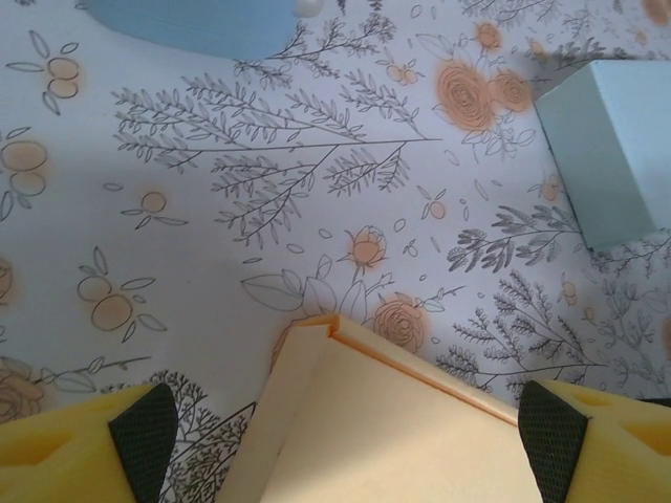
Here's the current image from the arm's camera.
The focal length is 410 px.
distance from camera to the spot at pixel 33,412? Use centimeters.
Maybe 12.4 centimeters.
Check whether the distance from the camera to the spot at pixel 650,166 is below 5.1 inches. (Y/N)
N
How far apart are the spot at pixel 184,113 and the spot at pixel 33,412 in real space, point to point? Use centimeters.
Approximately 11.7 centimeters.
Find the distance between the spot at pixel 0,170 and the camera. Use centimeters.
Approximately 13.5 centimeters.
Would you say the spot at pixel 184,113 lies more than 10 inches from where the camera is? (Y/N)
N
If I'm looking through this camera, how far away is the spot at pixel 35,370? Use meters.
Looks like 0.127 meters.
